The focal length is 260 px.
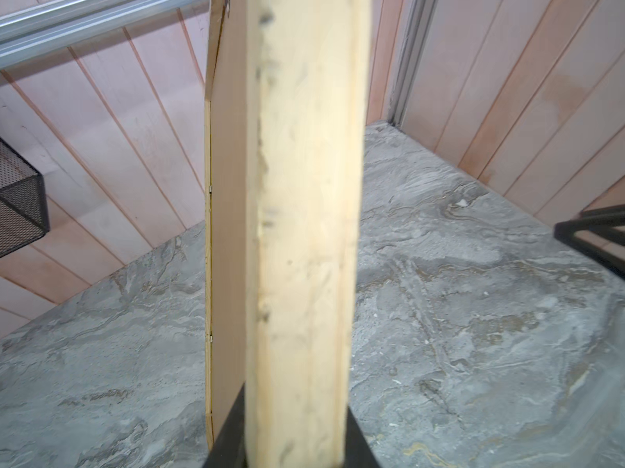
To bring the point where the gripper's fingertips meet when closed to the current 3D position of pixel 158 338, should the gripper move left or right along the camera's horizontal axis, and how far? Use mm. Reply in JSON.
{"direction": "left", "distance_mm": 268}

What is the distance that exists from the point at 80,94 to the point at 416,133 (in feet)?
2.465

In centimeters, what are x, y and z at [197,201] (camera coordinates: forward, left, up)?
(54.3, 24.9, 6.4)

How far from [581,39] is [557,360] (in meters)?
0.470

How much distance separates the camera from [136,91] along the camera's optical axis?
36.8 cm

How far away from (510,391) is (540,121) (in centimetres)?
46.4

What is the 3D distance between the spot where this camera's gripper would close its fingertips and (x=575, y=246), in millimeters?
316

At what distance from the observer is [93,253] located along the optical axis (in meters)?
0.460

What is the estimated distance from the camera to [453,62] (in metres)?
0.617

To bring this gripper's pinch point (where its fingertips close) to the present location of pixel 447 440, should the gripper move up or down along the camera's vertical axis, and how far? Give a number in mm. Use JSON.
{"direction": "down", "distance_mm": 215}

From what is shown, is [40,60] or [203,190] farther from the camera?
[203,190]

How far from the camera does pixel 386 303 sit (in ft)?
1.577

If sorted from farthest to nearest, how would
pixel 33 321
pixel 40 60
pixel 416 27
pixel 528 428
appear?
pixel 416 27 > pixel 33 321 > pixel 528 428 > pixel 40 60

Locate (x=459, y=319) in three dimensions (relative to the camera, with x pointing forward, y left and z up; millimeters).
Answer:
(467, -245, -137)

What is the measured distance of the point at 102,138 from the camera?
371 millimetres

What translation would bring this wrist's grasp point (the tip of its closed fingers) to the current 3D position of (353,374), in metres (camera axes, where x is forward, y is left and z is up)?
(0.326, -0.072, -0.156)

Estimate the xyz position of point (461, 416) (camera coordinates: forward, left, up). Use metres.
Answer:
(0.393, -0.211, -0.247)

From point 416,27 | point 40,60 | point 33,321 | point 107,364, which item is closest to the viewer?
point 40,60

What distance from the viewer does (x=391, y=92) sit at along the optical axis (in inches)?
28.74

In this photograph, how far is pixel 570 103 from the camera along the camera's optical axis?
51.2 cm

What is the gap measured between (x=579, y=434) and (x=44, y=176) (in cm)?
82.5

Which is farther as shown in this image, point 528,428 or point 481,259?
point 481,259

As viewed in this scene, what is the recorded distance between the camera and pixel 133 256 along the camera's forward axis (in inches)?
20.45

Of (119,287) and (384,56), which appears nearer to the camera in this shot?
(119,287)

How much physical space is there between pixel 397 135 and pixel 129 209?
2.138 ft

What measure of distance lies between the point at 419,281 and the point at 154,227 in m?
0.530

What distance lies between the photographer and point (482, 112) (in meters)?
0.623
